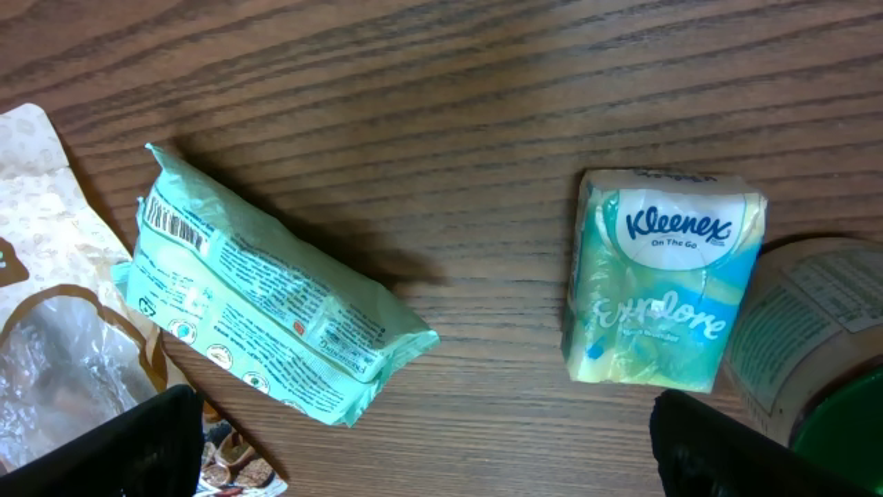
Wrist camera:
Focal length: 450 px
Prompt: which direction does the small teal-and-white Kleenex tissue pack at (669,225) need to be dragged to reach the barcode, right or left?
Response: Left

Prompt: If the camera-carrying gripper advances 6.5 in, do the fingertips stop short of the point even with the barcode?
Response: No

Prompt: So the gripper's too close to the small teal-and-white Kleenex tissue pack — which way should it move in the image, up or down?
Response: Down

